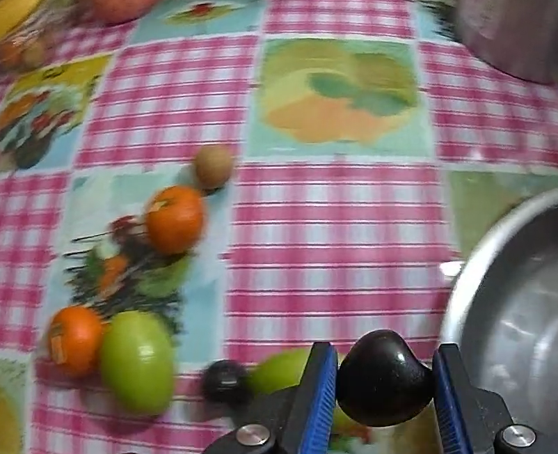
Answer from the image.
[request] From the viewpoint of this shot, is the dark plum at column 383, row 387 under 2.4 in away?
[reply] nope
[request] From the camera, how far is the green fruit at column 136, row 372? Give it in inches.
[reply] 7.1 in
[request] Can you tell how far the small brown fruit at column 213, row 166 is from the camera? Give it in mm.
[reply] 240 mm
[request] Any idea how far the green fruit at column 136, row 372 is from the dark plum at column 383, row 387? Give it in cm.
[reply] 11.9 cm
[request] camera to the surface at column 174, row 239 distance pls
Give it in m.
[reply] 0.221 m
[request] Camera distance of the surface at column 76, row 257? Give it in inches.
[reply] 9.7 in
